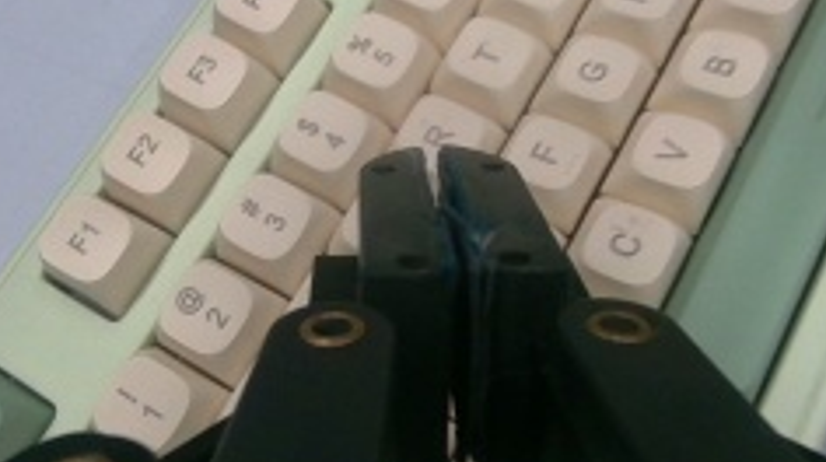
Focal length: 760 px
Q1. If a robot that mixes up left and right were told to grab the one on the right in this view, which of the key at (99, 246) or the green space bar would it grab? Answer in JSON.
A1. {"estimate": "the key"}

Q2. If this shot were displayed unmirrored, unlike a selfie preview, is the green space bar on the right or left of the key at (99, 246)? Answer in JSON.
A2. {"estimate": "right"}

